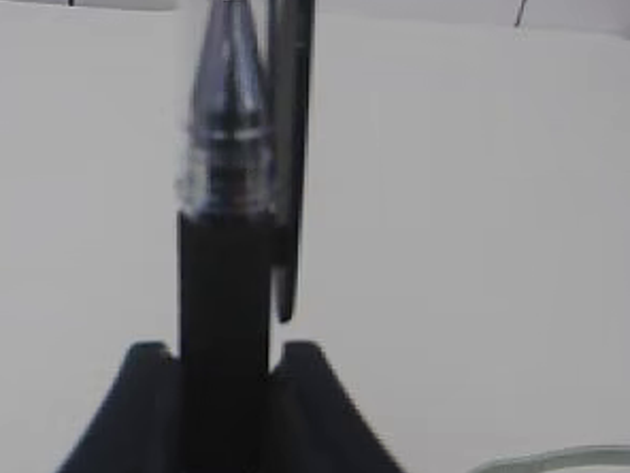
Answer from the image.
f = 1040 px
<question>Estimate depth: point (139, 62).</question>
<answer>30.6 in.</answer>
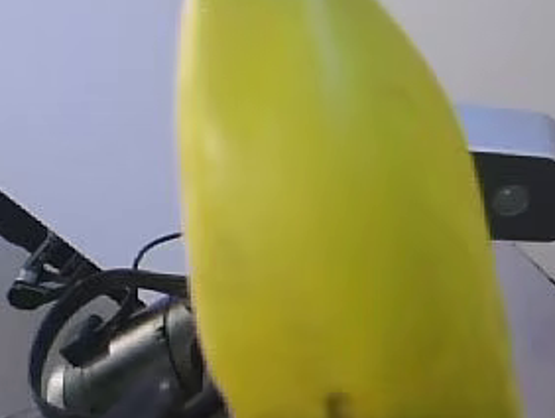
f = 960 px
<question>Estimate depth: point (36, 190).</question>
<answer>47.9 in.</answer>
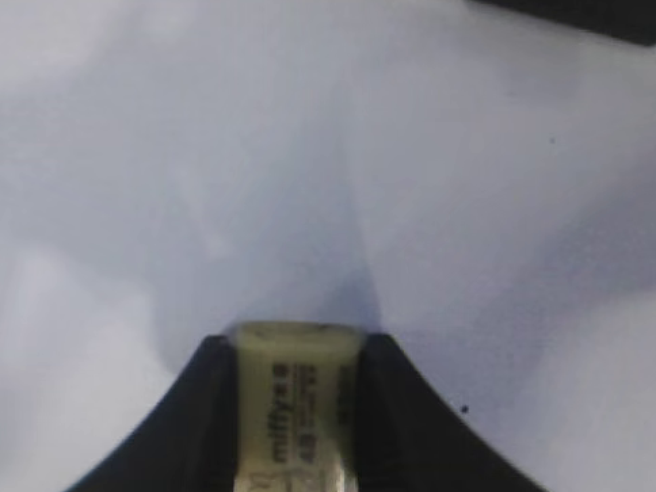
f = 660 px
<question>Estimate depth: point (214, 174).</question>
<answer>4.5 in.</answer>
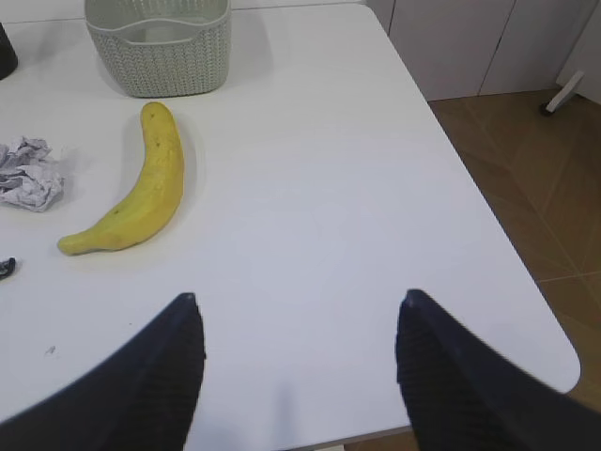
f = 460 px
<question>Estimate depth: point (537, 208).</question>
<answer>52.4 in.</answer>
